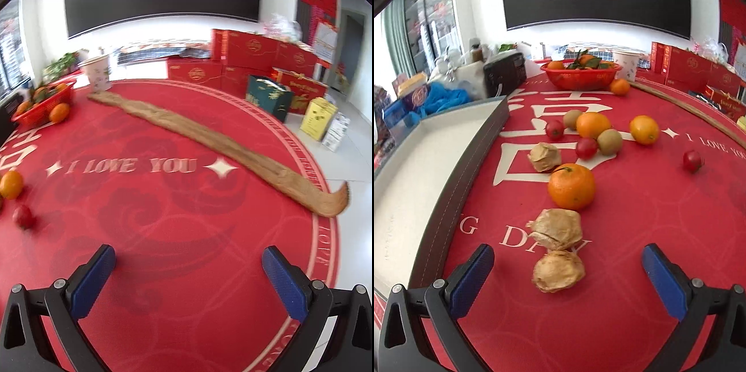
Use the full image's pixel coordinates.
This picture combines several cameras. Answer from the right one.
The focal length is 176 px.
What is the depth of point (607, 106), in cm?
26.5
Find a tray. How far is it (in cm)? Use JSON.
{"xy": [437, 186], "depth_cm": 15.2}
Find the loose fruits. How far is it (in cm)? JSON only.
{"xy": [572, 186], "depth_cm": 12.0}
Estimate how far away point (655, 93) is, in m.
0.31
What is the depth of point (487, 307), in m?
0.09
